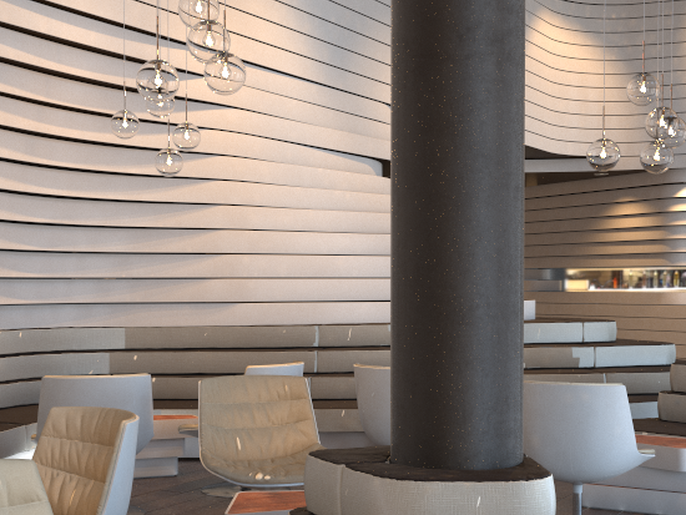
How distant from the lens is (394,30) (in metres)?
3.14

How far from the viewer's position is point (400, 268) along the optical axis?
10.1 ft

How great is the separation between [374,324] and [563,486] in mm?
2211

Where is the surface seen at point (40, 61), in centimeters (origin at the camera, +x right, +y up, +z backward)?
(-182, 117, -659)

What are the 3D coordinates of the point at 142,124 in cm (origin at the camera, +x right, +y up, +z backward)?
(-138, 92, -758)

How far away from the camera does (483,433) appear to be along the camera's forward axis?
2.99m

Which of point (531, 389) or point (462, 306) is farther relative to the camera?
point (531, 389)

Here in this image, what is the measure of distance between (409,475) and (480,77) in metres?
1.08

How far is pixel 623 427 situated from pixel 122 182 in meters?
3.99

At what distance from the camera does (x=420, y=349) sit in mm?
3021

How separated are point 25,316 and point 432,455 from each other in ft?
16.8

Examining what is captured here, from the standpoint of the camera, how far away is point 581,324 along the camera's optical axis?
888 cm

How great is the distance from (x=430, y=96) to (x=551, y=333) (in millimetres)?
6018

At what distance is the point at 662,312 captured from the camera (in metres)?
15.6

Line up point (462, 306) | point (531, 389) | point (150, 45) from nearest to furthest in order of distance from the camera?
point (462, 306), point (531, 389), point (150, 45)

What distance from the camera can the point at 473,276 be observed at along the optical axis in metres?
2.99

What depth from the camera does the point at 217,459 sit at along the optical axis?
200 inches

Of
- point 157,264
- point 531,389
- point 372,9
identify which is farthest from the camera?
point 372,9

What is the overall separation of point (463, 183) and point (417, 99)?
10.5 inches

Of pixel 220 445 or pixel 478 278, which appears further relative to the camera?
pixel 220 445

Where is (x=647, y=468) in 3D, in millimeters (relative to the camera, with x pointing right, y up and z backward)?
(1609, -1118, -5870)

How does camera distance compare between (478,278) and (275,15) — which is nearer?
(478,278)

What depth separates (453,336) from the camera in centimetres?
299
